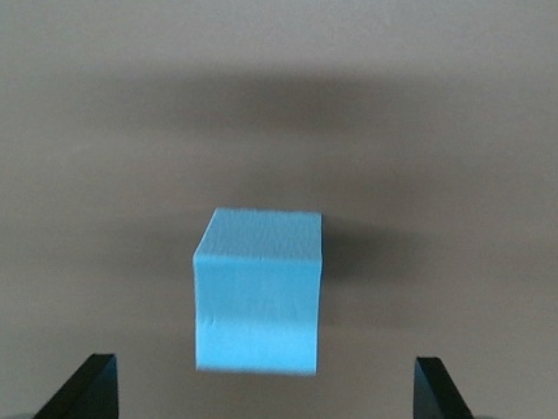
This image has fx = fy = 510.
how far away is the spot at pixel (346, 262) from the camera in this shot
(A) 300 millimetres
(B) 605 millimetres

A

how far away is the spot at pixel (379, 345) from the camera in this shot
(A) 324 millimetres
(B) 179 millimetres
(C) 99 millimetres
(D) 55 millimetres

A

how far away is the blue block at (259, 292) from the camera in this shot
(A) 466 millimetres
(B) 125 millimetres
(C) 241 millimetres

C

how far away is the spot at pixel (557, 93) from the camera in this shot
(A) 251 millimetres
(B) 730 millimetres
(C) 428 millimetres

A

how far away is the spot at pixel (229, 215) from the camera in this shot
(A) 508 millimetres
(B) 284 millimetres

B

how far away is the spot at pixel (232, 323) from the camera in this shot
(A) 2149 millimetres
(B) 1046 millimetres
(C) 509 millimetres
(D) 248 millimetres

D

